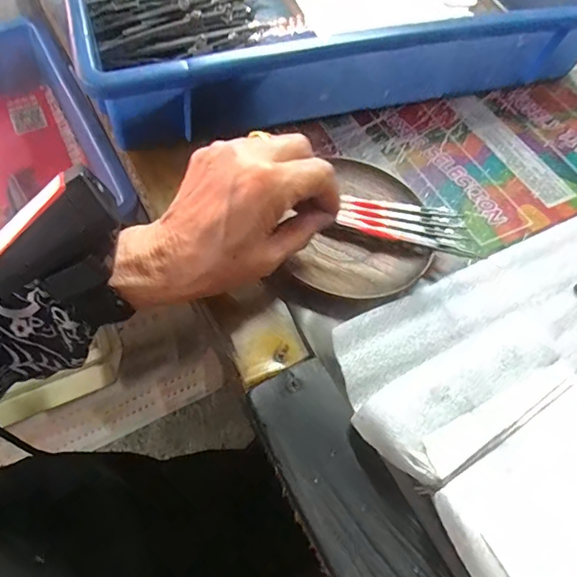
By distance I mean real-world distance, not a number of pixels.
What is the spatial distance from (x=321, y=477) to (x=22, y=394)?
0.261m

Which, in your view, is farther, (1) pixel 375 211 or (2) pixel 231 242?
(1) pixel 375 211

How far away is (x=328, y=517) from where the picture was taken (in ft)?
0.787

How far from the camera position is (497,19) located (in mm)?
356

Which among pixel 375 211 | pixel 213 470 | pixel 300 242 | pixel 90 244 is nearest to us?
pixel 90 244

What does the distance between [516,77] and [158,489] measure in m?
0.457

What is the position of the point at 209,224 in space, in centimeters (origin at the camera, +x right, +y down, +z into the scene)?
(-4.1, -3.2, 23.0)

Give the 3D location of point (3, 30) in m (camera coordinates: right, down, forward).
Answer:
(-0.297, -0.269, 0.441)

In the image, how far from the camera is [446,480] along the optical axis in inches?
9.38

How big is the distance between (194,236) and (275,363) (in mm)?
95

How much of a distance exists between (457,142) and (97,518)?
40.8cm

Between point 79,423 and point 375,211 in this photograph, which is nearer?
point 375,211

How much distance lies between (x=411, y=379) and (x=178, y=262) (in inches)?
5.41

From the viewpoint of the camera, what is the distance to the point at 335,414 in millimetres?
264

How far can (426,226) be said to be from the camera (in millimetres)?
324

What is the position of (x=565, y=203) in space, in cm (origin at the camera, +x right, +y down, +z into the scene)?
(20.0, -6.3, 37.3)

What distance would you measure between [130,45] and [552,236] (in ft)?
1.070

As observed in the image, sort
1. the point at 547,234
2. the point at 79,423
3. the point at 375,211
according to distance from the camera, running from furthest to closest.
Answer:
the point at 79,423, the point at 547,234, the point at 375,211

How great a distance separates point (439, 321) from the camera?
12.01 inches

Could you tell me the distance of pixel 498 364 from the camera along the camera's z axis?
0.267 metres

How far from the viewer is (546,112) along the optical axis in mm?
422

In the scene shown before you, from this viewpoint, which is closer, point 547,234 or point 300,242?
point 300,242

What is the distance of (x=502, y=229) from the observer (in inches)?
14.06
